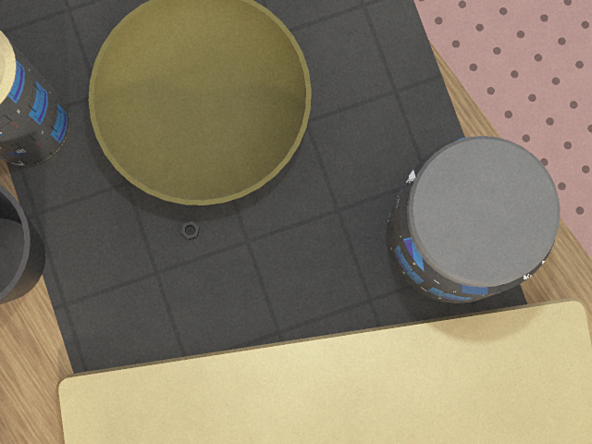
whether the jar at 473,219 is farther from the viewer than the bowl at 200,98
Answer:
no
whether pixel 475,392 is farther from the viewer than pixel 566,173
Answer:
no
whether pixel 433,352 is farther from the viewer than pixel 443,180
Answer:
yes
